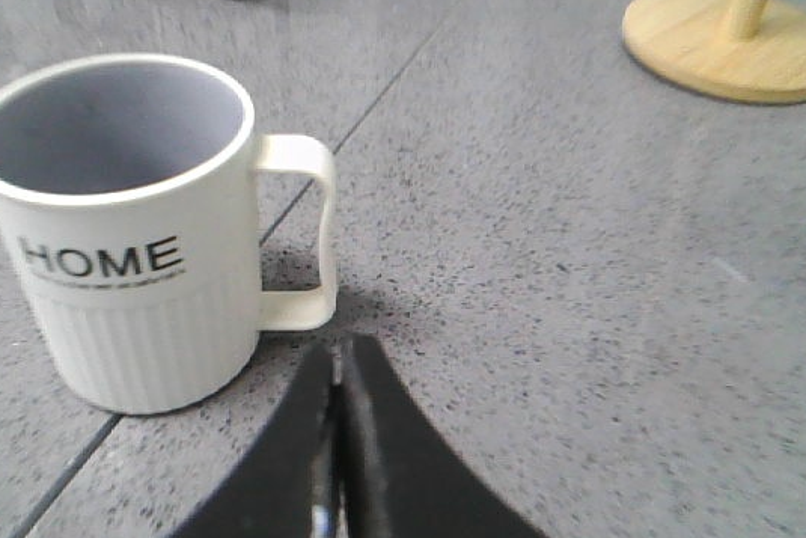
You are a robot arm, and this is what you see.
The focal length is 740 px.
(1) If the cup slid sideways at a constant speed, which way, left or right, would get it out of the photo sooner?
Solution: left
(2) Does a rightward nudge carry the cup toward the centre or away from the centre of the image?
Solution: toward the centre
